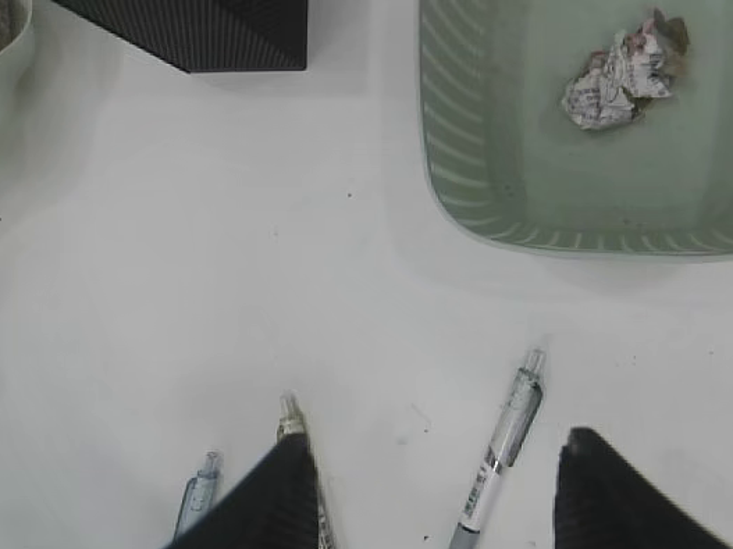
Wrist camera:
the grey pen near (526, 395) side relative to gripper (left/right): right
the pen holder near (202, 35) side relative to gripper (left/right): left
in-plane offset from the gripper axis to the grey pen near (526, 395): right by 4.9 cm; down by 10.4 cm
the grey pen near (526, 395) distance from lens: 33.4 cm
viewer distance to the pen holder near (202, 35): 30.6 cm
